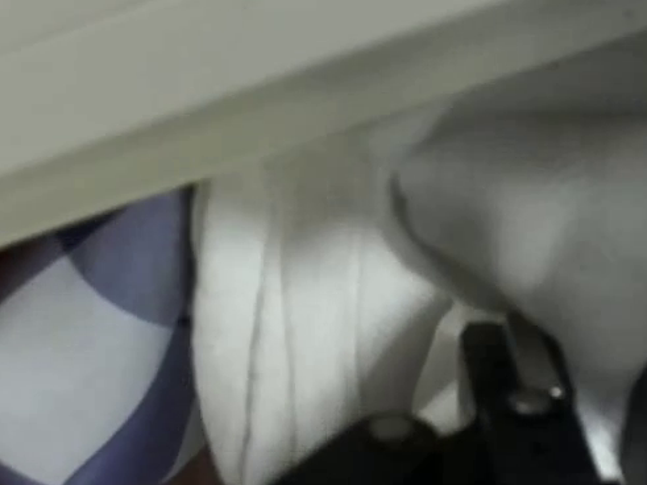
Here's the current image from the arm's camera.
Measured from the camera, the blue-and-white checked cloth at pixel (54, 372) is 19.0 cm away.
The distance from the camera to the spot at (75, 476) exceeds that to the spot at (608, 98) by 6.4 cm.
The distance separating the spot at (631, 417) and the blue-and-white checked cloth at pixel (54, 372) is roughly 10.8 cm.
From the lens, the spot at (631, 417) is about 15.3 cm away.
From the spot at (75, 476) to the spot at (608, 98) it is 13.2 cm.
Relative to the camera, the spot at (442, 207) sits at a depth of 14.5 cm.
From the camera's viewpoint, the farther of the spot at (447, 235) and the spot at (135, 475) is the spot at (135, 475).
